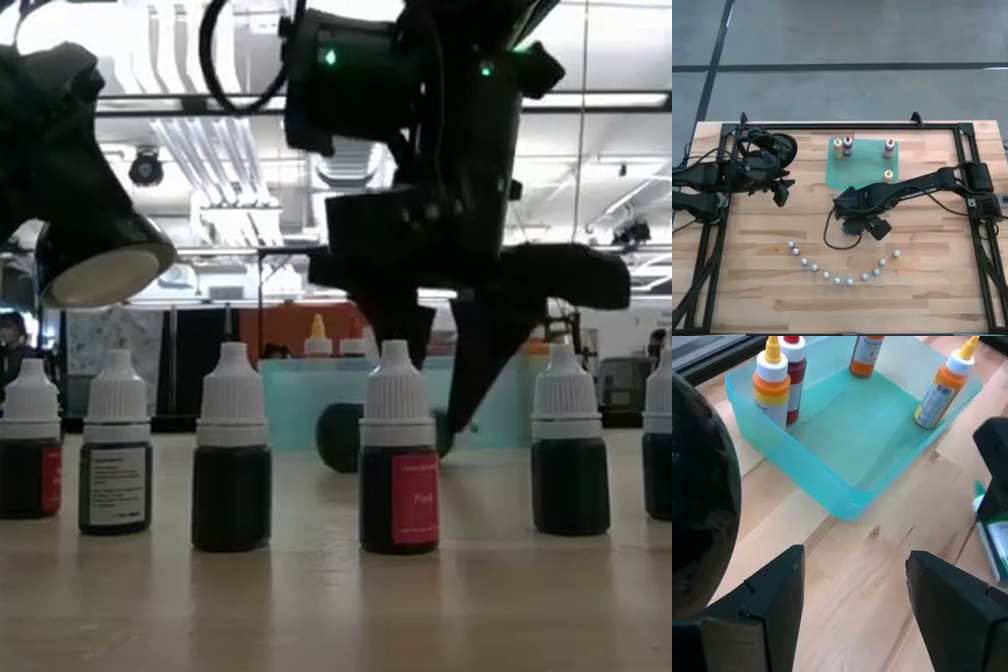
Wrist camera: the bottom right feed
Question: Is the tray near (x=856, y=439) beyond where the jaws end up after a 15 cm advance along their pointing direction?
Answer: yes

